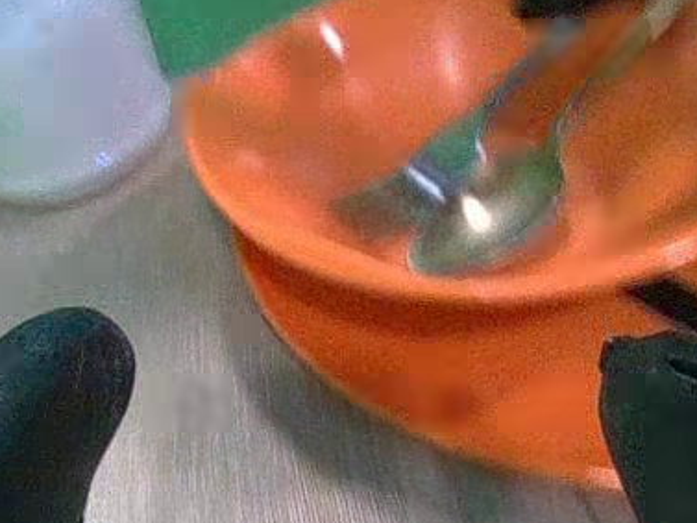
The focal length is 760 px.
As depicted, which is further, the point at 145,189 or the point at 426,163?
the point at 145,189

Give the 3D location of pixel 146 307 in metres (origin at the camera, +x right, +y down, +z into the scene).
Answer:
(-0.073, 0.017, 0.269)

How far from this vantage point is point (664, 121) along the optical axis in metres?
0.258

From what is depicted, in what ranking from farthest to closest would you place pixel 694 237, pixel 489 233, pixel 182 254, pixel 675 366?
1. pixel 182 254
2. pixel 489 233
3. pixel 694 237
4. pixel 675 366

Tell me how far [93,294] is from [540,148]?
0.171m

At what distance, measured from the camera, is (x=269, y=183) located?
0.805ft

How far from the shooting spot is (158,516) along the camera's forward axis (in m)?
0.206

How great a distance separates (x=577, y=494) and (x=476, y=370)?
0.137 ft

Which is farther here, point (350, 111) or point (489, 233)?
point (350, 111)

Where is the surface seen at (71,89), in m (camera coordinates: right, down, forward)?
(-0.113, -0.070, 0.302)

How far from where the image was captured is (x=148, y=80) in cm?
34.1

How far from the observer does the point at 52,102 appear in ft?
0.985

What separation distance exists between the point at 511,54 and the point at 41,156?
19.6cm

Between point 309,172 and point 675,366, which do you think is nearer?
point 675,366

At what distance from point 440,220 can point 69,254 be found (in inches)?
5.96

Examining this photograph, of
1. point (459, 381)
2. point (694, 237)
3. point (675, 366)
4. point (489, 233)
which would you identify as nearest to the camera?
point (675, 366)

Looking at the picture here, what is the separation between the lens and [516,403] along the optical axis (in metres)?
0.204

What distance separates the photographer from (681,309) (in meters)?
0.224

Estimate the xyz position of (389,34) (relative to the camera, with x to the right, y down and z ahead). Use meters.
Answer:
(0.016, -0.090, 0.302)

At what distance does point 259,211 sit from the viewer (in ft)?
0.713

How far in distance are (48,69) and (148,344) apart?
0.122 m

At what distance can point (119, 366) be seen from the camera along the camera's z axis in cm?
8.9

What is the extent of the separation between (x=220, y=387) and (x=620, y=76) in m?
0.174
